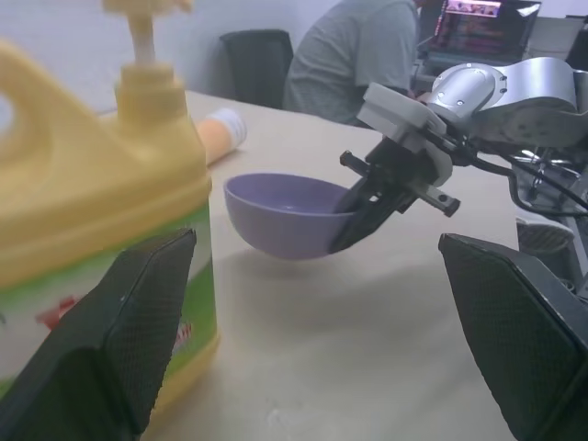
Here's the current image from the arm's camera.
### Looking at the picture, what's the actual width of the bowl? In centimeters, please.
10

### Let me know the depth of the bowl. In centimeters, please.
28

